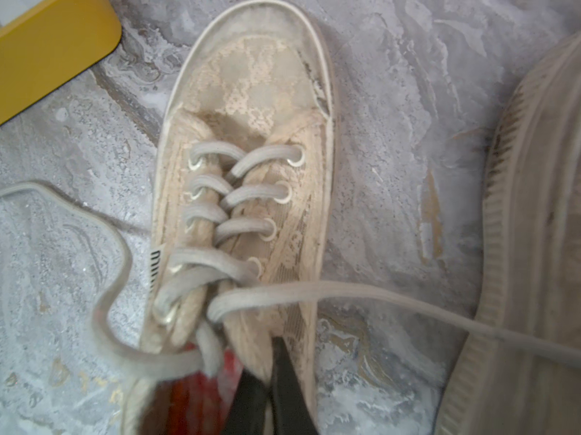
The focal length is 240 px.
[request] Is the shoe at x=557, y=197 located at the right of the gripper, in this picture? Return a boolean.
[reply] true
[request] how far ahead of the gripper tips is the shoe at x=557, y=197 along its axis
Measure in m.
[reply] about 0.029 metres
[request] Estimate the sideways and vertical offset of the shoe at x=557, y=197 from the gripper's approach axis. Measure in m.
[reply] 0.116 metres right, 0.050 metres up
